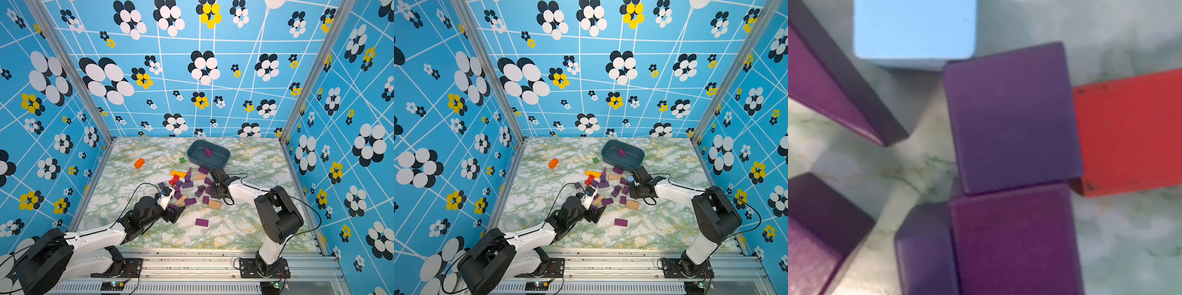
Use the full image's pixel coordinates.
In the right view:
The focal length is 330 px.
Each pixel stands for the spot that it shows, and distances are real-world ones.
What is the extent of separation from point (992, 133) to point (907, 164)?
40 millimetres

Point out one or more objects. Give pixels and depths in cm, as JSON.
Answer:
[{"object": "narrow purple brick", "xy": [933, 263], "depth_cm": 8.0}, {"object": "purple cube", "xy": [1016, 247], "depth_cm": 8.3}]

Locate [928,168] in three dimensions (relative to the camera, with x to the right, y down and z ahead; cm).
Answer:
(-2.0, 0.6, 11.0)

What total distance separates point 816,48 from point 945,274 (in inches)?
2.50

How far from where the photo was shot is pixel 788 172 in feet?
0.347

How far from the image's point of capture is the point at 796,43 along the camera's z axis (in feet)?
0.248

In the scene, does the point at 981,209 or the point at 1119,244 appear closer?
the point at 981,209

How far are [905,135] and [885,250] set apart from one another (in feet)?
0.128

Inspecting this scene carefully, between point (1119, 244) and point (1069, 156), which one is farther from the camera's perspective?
point (1119, 244)

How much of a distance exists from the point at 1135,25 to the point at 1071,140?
0.052 metres

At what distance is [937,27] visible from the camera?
7.9 cm

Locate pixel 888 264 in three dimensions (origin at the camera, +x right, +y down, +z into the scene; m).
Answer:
(-0.034, 0.038, 0.112)

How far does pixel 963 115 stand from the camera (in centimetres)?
8.1

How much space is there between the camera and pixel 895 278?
11.2 cm

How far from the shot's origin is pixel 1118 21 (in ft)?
0.366

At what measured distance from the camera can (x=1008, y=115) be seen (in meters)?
0.082

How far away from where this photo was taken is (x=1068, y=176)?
0.085 meters
